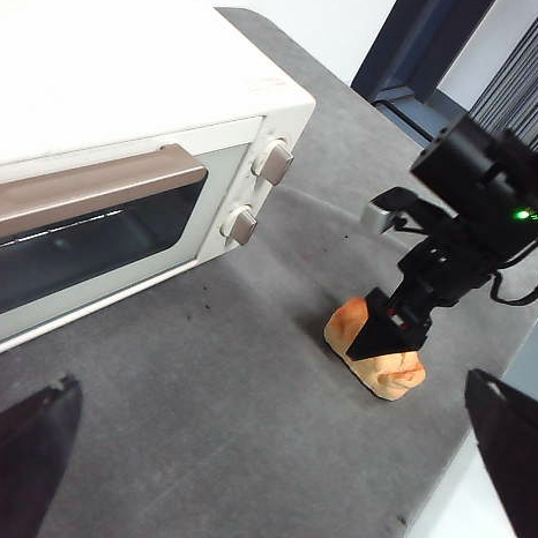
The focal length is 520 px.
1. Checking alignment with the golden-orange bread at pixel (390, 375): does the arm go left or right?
right
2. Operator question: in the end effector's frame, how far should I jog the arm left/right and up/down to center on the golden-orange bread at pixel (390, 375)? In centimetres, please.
right by 10.7 and down by 20.2
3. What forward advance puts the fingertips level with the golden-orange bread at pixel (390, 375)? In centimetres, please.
31.9
